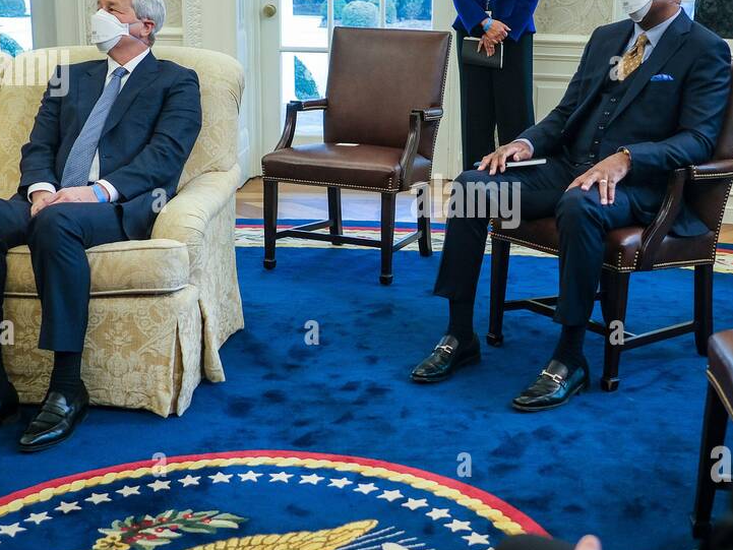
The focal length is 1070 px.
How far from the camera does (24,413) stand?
2861 mm

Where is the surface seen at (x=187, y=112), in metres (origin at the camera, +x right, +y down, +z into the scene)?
(-0.51, -0.46, 3.10)

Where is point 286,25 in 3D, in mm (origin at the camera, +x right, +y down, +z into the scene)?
(-457, -1428, 6157)

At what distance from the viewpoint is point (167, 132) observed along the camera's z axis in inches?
120

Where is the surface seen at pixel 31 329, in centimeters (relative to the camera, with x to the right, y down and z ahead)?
(-86, 14, 285)

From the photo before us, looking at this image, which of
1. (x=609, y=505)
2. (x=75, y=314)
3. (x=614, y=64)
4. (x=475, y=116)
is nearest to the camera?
(x=609, y=505)

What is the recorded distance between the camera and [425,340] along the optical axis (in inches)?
135

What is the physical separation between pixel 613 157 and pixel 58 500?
65.2 inches

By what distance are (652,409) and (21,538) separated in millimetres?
1590

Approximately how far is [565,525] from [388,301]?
5.74 feet

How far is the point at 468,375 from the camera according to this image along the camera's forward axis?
3.11 metres

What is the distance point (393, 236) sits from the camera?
172 inches

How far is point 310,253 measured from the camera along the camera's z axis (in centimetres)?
456

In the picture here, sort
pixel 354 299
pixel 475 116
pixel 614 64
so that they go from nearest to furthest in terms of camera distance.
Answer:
1. pixel 614 64
2. pixel 354 299
3. pixel 475 116

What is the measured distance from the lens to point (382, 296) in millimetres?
3923

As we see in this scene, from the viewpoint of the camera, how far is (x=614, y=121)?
10.2 ft

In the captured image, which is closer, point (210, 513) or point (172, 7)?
point (210, 513)

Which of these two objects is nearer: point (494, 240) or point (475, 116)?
point (494, 240)

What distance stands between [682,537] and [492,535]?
388mm

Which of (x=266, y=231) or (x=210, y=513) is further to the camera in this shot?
(x=266, y=231)

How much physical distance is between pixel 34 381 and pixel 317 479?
35.3 inches

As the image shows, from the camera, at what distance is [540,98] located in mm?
5716

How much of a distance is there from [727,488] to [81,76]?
2.11m
